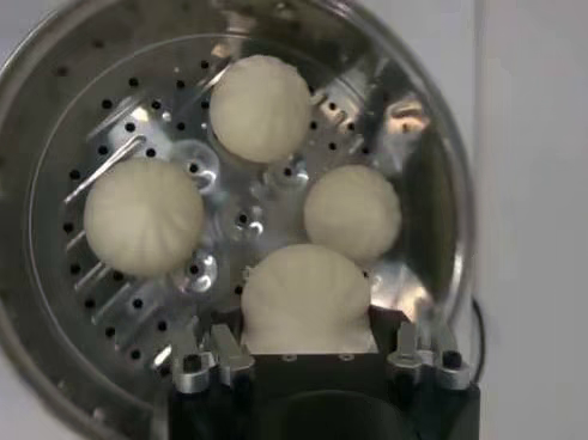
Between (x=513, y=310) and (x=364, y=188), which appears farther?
(x=513, y=310)

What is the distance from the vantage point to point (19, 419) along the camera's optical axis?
36.3 centimetres

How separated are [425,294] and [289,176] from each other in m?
0.135

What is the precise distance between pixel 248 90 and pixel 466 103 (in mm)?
353

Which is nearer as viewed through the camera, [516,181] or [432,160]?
[432,160]

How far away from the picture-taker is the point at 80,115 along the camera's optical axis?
0.272 metres

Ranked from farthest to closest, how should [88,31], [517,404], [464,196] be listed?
[517,404] > [464,196] > [88,31]

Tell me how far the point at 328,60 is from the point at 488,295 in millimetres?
365

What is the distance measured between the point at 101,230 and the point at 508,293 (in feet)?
1.575

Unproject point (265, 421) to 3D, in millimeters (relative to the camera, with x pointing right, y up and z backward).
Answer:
(-9, -66, -128)

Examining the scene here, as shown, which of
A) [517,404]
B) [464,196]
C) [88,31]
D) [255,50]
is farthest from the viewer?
[517,404]

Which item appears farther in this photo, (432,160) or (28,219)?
(432,160)

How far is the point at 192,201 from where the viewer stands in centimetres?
25.7

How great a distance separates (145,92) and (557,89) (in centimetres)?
53.3

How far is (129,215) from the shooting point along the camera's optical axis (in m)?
0.232

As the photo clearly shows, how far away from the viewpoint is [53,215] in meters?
0.260

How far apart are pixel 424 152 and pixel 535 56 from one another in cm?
37.1

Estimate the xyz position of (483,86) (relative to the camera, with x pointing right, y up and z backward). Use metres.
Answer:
(0.247, 0.174, -0.517)

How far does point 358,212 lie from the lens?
11.07 inches

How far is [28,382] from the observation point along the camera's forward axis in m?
0.184

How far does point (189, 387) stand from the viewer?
141 millimetres

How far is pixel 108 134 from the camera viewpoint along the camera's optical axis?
0.277 m

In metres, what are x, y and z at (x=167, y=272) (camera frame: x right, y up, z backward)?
(-0.083, -0.034, -0.257)
